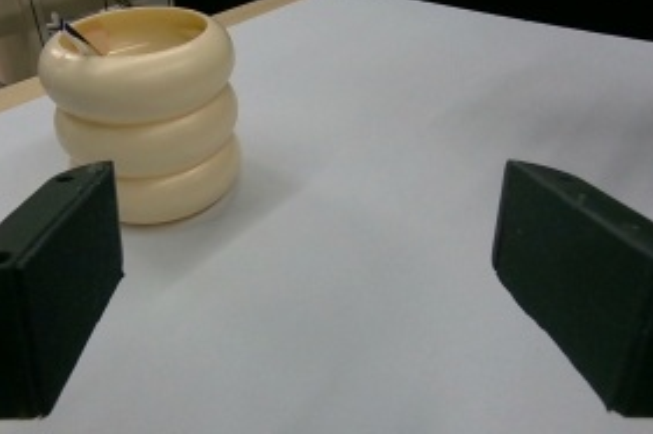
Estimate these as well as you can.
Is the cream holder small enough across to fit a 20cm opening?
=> Yes.
